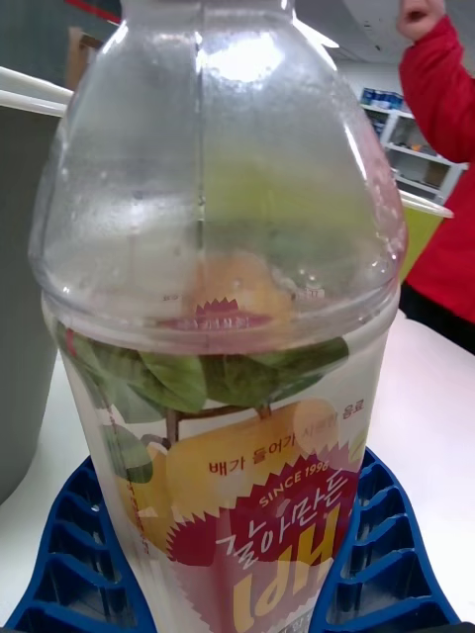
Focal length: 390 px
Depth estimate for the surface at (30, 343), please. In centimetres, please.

approx. 18.7 centimetres

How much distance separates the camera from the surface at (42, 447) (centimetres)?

approx. 28.3 centimetres

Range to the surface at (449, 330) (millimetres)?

approx. 745 millimetres

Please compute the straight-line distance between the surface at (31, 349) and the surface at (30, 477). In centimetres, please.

approx. 12.2 centimetres

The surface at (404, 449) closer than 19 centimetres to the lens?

no

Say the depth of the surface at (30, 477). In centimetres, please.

approx. 26.1 centimetres

